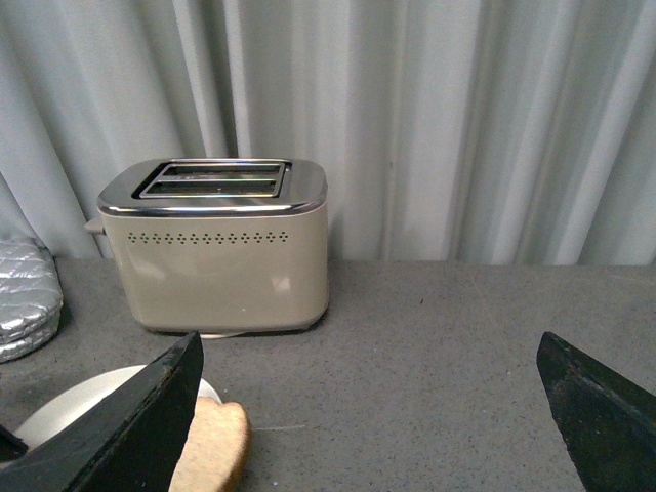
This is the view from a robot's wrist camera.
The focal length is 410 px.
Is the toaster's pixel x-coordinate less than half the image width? yes
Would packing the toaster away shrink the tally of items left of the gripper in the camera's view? yes
